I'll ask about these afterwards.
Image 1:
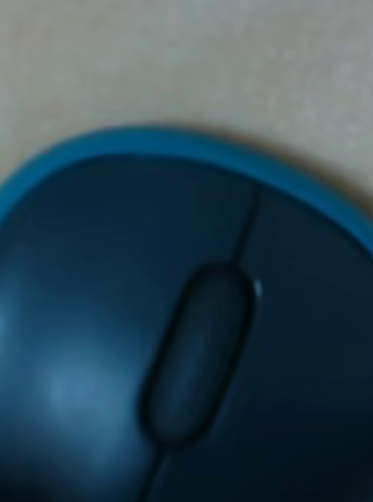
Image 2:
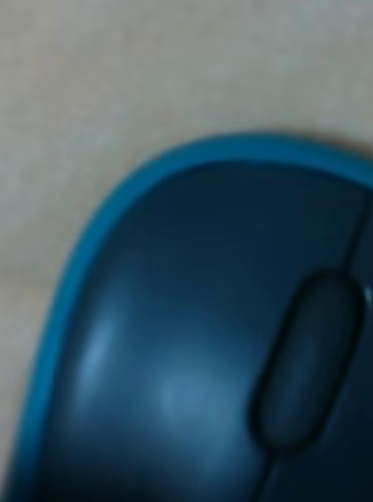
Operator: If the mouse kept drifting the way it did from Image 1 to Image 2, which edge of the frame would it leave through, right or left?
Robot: Right.
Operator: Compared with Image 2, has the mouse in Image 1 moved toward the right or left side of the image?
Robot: Left.
